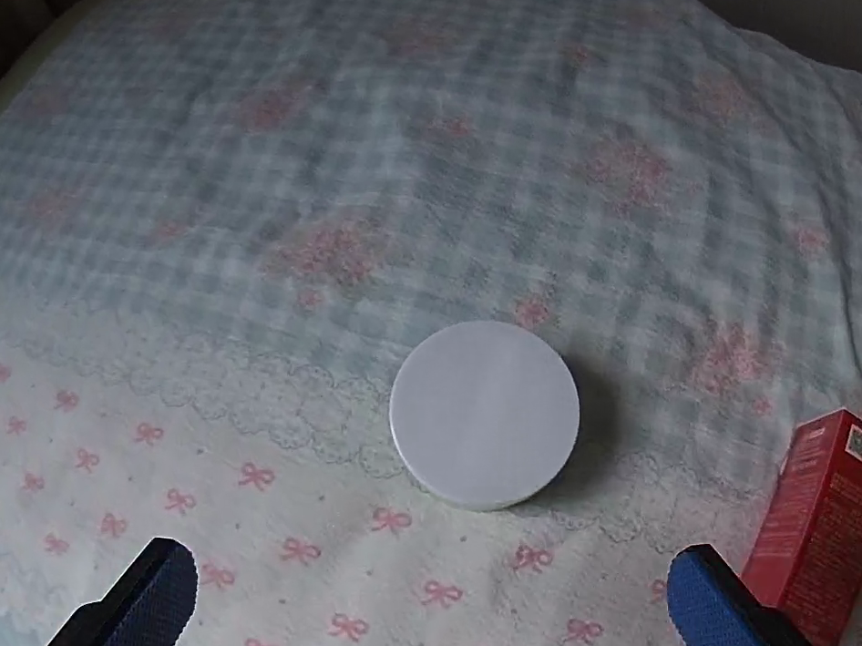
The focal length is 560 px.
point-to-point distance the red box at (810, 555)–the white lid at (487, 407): 6 inches
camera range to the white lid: 8 inches
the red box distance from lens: 7 inches
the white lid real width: 3 inches
